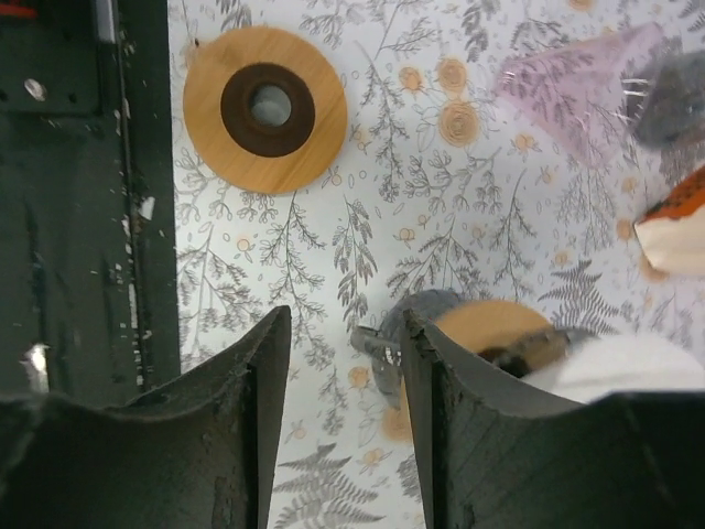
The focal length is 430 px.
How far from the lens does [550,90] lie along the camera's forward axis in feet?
1.30

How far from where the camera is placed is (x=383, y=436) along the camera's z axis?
37.4cm

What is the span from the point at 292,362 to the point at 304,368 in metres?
0.01

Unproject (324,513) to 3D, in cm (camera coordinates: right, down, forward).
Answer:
(-2.2, 20.9, 36.3)

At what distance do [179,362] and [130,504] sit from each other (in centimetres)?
29.7

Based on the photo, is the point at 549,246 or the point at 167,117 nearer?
the point at 167,117

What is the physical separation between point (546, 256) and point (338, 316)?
20.9 cm

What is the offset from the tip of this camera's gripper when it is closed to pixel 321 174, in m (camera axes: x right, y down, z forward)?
(-0.021, -0.089, 0.189)

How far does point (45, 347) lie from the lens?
294 millimetres

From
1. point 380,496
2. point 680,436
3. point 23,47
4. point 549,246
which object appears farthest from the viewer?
point 549,246

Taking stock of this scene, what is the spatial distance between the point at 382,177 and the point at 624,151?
257mm

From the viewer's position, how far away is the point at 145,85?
0.31 meters

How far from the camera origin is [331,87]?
328 millimetres

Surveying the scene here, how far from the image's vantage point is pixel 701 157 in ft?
1.49

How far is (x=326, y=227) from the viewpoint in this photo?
0.35 metres

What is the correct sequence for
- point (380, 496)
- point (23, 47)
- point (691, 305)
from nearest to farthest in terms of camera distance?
point (23, 47)
point (380, 496)
point (691, 305)

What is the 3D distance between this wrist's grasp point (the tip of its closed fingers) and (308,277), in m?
0.20

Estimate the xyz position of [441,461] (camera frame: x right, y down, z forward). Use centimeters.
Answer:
(1.9, 4.0, 8.8)

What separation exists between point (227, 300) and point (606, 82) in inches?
15.98

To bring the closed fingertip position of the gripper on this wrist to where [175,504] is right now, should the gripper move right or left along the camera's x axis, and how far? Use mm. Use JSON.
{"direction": "left", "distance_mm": 22}

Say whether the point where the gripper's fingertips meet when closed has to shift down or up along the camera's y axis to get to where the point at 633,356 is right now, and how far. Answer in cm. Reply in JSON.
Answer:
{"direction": "down", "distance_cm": 2.4}

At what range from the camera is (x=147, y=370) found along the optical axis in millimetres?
315

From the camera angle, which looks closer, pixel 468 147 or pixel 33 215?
pixel 33 215

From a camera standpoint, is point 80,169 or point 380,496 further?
point 380,496

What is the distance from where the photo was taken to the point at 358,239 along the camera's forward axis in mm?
355

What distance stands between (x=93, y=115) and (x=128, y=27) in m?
0.07

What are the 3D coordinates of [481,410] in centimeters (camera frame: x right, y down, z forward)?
(2.0, 2.1, 6.4)
